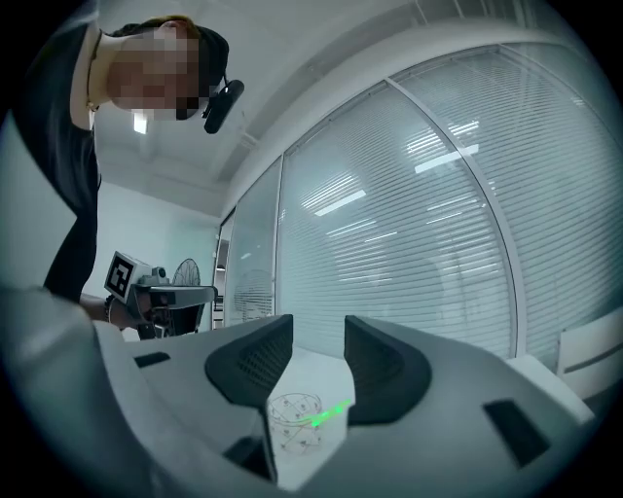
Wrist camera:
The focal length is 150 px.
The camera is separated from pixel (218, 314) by 80.9 in.
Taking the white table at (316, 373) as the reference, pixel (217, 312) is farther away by 61.2 in.
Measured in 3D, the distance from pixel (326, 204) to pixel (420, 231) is 18.9 in.
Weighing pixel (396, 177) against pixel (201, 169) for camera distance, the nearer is pixel (396, 177).
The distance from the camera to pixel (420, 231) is 17.7 in.
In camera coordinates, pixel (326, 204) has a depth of 30.7 in.
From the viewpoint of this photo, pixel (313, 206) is 33.3 in away.
